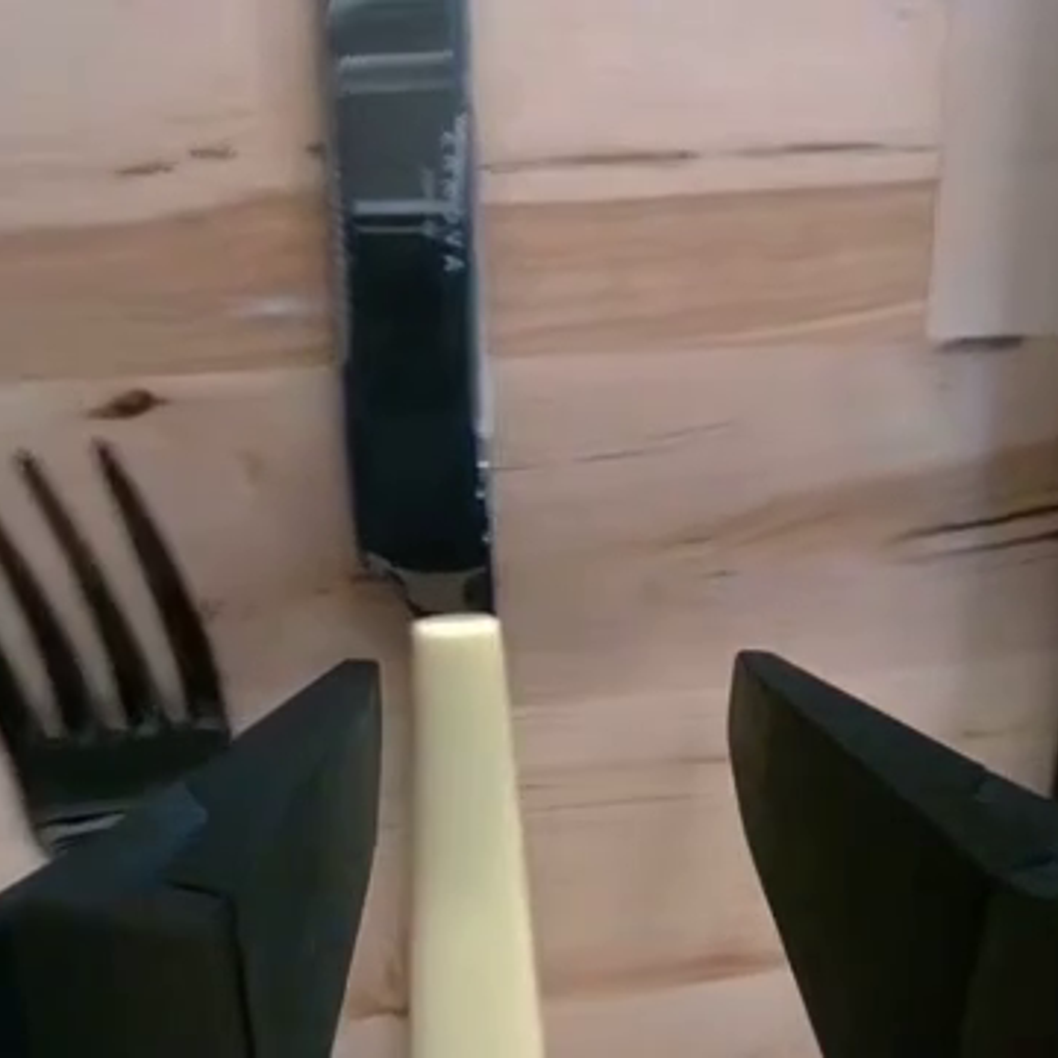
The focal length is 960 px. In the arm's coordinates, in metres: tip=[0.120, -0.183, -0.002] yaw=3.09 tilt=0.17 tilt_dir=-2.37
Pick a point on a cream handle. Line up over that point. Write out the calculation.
Cream handle: pixel (465, 839)
Spot straight below the gripper: (550, 684)
Error right in the image ≈ -0.010 m
Error up in the image ≈ -0.019 m
Image right, in the arm's axes = (cos(yaw), sin(yaw)) = (cos(3.09), sin(3.09)) = (-0.999, 0.052)
Image up, in the arm's axes = (-sin(yaw), cos(yaw)) = (-0.052, -0.999)
Move = error right * image right + error up * image up = -0.010 * (-0.999, 0.052) + (-0.019) * (-0.052, -0.999) = (0.011, 0.018) m
Goal = tip + move = (0.120, -0.183) + (0.011, 0.018) = (0.131, -0.165) m
Length of the move = sqrt(0.011^2 + 0.018^2) = 0.021 m
Lined up before moving (within 0.02 m)? 0.021 >= 0.02, so no
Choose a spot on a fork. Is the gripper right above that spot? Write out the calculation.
Fork: pixel (54, 633)
Spot straight below the gripper: (550, 684)
Error right in the image ≈ -0.054 m
Error up in the image ≈ 0.008 m
Image right, in the arm's axes = (cos(yaw), sin(yaw)) = (cos(3.09), sin(3.09)) = (-0.999, 0.052)
Image up, in the arm's axes = (-sin(yaw), cos(yaw)) = (-0.052, -0.999)
Move = error right * image right + error up * image up = -0.054 * (-0.999, 0.052) + 0.008 * (-0.052, -0.999) = (0.054, -0.011) m
Goal = tip + move = (0.120, -0.183) + (0.054, -0.011) = (0.174, -0.194) m
Length of the move = sqrt(0.054^2 + (-0.011)^2) = 0.055 m
Lined up (within 0.02 m)? 0.055 >= 0.02, so no
